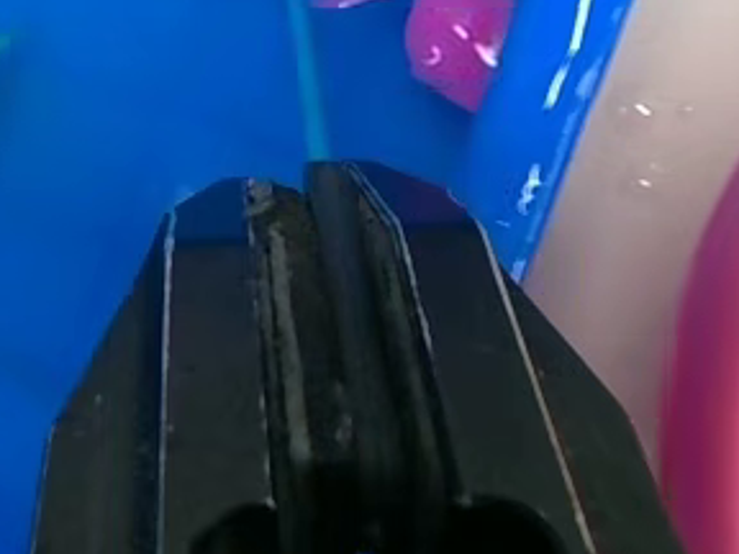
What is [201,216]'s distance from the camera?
76 mm

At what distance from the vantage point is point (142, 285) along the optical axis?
0.234 feet

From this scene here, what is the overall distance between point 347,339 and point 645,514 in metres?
0.021

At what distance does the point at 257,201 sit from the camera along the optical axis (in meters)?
0.078

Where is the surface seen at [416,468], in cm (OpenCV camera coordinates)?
(0.3, 1.1, 6.2)

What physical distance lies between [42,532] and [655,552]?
0.117ft

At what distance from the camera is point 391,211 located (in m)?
0.078

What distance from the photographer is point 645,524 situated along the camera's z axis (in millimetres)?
62

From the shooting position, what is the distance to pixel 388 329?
2.71 inches

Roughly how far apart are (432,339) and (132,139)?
113 mm

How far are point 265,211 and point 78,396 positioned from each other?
21 mm

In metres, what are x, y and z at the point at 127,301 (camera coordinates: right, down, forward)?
(-0.017, 0.002, 0.071)

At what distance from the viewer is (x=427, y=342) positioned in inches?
2.61

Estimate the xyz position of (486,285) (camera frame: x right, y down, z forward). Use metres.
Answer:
(0.008, 0.001, 0.071)

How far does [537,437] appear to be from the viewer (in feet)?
0.207

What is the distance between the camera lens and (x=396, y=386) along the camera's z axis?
66 millimetres
